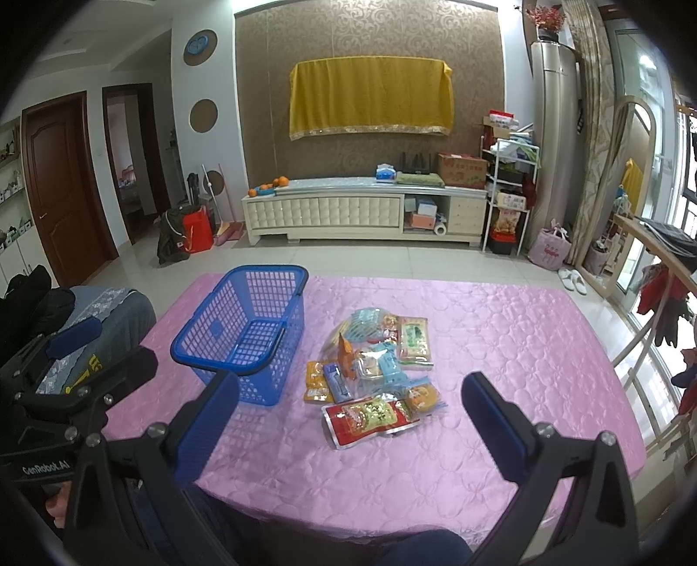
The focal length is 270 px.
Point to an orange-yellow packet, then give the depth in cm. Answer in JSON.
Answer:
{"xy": [315, 382], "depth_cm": 43.4}

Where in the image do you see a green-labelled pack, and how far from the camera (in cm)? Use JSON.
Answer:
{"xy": [414, 338], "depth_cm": 49.7}

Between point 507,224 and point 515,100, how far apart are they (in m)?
1.018

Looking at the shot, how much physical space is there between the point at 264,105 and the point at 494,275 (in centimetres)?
203.0

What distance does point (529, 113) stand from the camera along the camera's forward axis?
4.285 feet

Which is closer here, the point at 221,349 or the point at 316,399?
the point at 316,399

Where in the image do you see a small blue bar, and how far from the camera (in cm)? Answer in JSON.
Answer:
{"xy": [338, 383], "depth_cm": 41.5}

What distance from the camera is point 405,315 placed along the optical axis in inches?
22.61

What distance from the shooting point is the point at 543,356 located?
43.6 cm

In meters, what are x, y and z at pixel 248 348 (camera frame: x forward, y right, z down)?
(0.507, -0.204, 0.107)

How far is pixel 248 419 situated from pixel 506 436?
40.5 cm

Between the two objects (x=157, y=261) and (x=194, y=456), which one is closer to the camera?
(x=194, y=456)

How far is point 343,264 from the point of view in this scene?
5.277 feet

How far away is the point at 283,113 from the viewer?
1.614 meters

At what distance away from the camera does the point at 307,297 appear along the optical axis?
642 millimetres

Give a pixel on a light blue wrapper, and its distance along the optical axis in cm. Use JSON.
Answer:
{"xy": [388, 364], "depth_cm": 42.4}

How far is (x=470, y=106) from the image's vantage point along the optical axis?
142.3cm

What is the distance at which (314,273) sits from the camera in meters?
1.543

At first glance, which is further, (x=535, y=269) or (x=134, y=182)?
(x=134, y=182)

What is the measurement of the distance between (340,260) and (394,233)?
0.430 m

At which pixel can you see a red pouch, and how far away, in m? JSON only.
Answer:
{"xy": [370, 418], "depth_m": 0.359}

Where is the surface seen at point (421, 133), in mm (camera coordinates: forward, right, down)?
(1606, 514, -1159)
